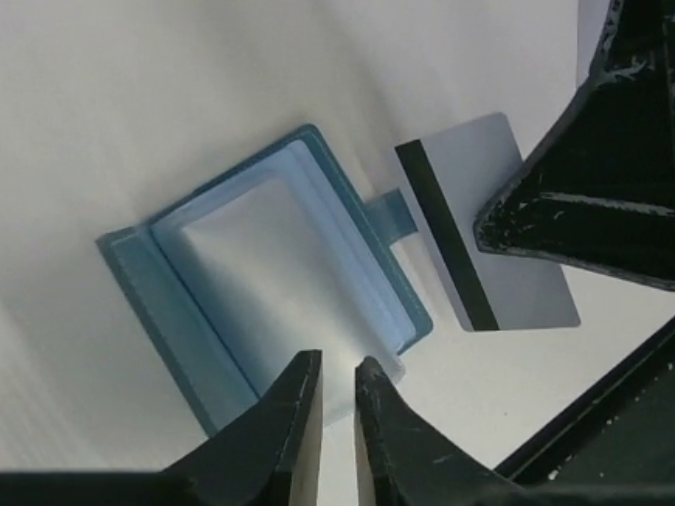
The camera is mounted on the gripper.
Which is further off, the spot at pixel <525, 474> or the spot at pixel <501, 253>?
The spot at pixel <525, 474>
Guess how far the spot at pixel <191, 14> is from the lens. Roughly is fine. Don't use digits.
Twenty-four centimetres
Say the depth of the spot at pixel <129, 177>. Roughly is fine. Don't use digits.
Twenty-two centimetres
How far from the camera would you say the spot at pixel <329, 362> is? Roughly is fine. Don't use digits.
Twenty-three centimetres
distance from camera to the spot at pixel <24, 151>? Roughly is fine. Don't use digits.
Twenty-one centimetres
